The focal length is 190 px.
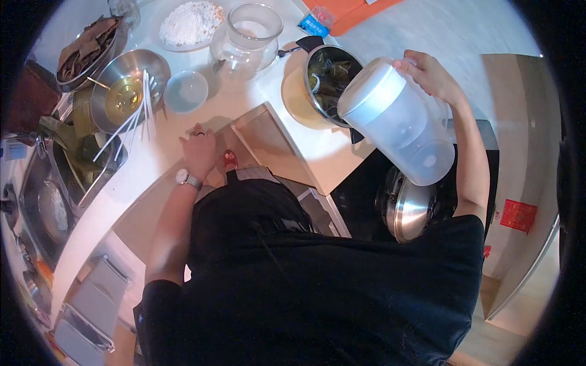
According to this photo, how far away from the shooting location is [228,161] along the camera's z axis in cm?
123.0

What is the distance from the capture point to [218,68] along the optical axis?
408mm

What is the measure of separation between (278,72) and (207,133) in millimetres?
290

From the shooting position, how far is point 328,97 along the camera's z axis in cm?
43.7

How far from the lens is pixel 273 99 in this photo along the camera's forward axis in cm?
51.4

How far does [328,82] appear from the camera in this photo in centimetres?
44.1

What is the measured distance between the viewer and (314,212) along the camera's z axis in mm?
1522

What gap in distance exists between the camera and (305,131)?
572 mm

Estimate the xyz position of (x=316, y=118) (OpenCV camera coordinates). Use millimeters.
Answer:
(97, -213, 577)

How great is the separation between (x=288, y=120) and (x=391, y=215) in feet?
1.614

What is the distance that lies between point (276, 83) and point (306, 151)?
0.779ft

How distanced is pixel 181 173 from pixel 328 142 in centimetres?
47.1

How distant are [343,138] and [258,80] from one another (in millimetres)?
349

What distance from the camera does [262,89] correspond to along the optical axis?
496 millimetres

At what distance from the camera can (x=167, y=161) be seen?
418mm

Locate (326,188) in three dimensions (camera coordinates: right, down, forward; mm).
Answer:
(138, 17, 639)

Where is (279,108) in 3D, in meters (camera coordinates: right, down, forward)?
(-0.023, -0.226, 0.527)
